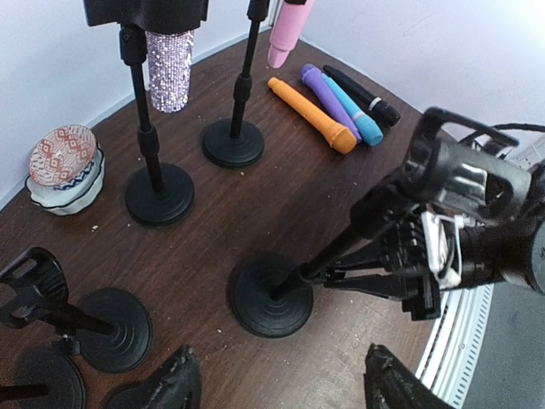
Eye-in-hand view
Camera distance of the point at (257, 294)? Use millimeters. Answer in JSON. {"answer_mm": 366}
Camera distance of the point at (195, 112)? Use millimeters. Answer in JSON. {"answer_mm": 515}
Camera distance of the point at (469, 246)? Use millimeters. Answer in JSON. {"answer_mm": 205}
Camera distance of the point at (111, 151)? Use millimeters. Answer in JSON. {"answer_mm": 434}
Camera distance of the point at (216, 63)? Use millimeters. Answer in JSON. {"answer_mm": 608}
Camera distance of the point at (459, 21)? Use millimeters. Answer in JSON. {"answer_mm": 516}
